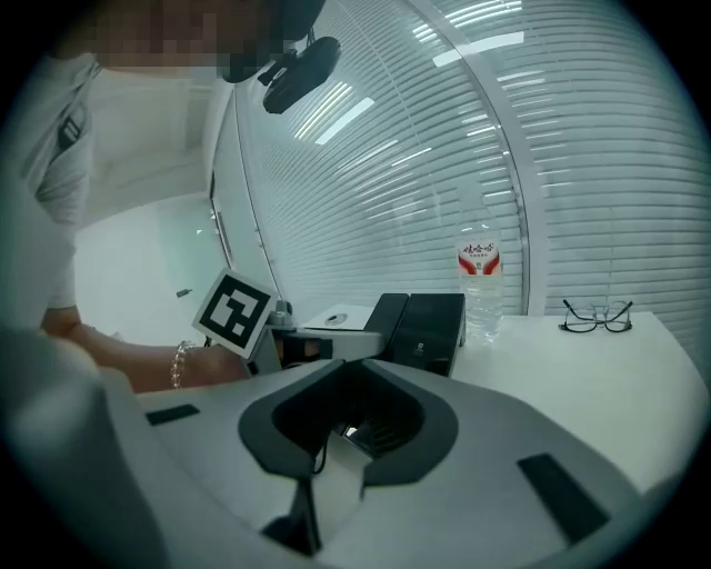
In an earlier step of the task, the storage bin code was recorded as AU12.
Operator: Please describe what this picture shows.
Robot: The picture shows a fisheye view of a white table holding a clear bottle, a pair of glasses and black box-like objects, with a person at the left and window blinds behind.
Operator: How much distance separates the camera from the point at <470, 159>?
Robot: It's about 0.23 m away.
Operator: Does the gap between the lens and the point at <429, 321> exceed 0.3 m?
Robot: No.
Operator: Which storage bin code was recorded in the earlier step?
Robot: Storage bin code AU12.
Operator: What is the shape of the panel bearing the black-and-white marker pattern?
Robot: The panel is square.
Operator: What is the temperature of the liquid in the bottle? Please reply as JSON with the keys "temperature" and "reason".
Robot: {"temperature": null, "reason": "The temperature of the liquid cannot be determined from a photo."}
